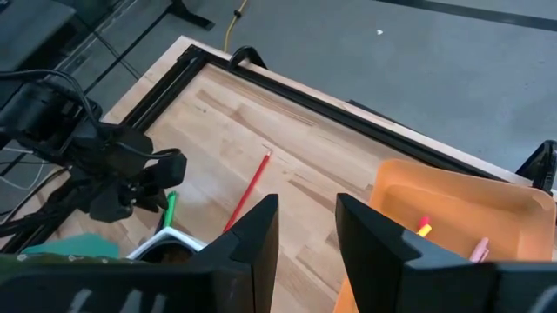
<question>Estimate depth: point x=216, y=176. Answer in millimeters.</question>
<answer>558 millimeters</answer>
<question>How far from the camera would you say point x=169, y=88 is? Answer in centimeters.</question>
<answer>72.1 centimeters</answer>
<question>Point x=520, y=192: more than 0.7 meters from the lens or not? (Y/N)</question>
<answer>N</answer>
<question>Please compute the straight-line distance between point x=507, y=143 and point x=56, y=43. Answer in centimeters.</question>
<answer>174.9 centimeters</answer>
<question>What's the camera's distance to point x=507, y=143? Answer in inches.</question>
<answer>48.1 inches</answer>
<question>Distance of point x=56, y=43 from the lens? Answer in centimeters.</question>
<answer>86.1 centimeters</answer>
